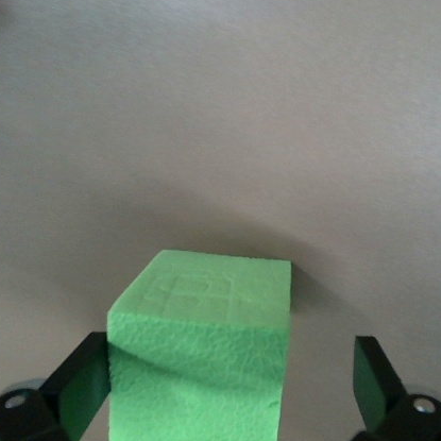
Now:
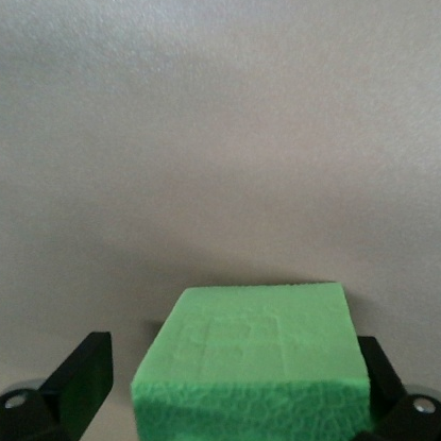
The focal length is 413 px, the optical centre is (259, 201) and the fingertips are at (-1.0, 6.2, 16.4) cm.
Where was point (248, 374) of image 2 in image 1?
[199, 316]
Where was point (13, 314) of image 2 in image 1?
[20, 259]
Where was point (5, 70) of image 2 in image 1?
[38, 51]
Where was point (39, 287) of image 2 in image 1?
[46, 239]
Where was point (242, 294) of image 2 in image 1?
[208, 260]
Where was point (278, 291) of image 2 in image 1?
[238, 261]
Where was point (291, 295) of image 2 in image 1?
[248, 266]
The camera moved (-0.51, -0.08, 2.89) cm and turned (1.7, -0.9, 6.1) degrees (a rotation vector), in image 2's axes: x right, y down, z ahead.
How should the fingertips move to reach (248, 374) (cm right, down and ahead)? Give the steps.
In image 1: (199, 316)
Lens distortion: small
With the camera's turn undone = (199, 316) rotated by (-1.7, 0.9, -6.1) degrees = (218, 335)
Shift in y = 335 - 374 = -39 px
Pixels from centre = 335 - 201 = 134 px
Depth = (focal length * move down - pixels from centre * move ahead) / shift = (413 * (-0.08) - 134 * 2.89) / (-39) = (-33.04 - 387.26) / (-39) = -420.3 / (-39) = 10.8 cm
Right of the camera = (x - centre x) * depth / focal length = (248 - 259) * 10.8 / 413 = -0.3 cm
Down from the camera = (y - centre y) * depth / focal length = (374 - 201) * 10.8 / 413 = 4.5 cm
Offset = (right, down, depth) - fingertips = (-0.3, 4.5, 10.8) - (-1.0, 6.2, 16.4) = (0.7, -1.7, -5.6) cm
Would closing now pinch that exact spot? no
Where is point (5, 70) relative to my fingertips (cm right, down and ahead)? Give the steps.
In image 1: (38, 51)
Lens distortion: small
With the camera's turn undone = (38, 51) rotated by (-1.7, 0.9, -6.1) degrees = (35, 89)
Shift in x = 35 - 5 = 30 px
Pixels from centre = 35 - 259 = -224 px
Depth = (focal length * move right - pixels from centre * move ahead) / shift = (413 * (-0.51) - (-224) * 2.89) / 30 = (-210.63 - (-647.36)) / 30 = 436.73 / 30 = 14.6 cm
Right of the camera = (x - centre x) * depth / focal length = (5 - 259) * 14.6 / 413 = -9.0 cm
Down from the camera = (y - centre y) * depth / focal length = (70 - 201) * 14.6 / 413 = -4.6 cm
Offset = (right, down, depth) - fingertips = (-9.0, -4.6, 14.6) - (-1.0, 6.2, 16.4) = (-8.0, -10.8, -1.8) cm
Would closing now pinch that exact spot? no
